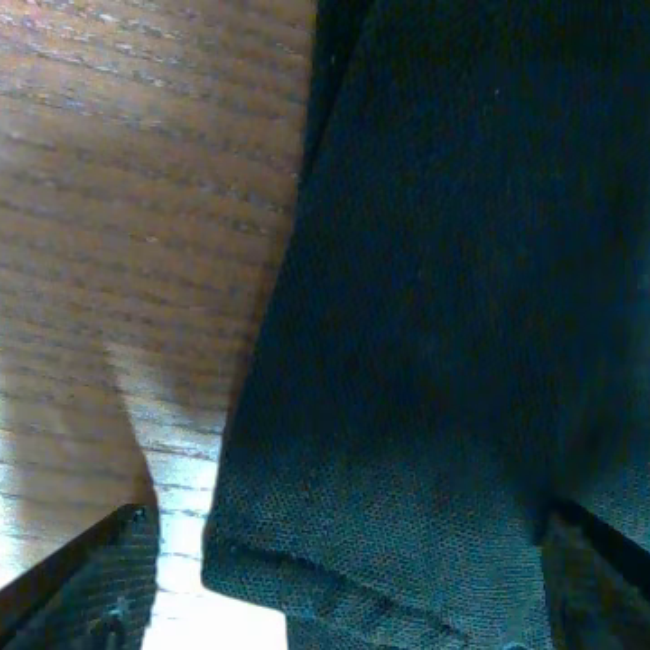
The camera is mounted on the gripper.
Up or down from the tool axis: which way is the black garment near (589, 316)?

Up

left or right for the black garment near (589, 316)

Right

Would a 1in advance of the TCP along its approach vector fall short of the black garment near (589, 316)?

No

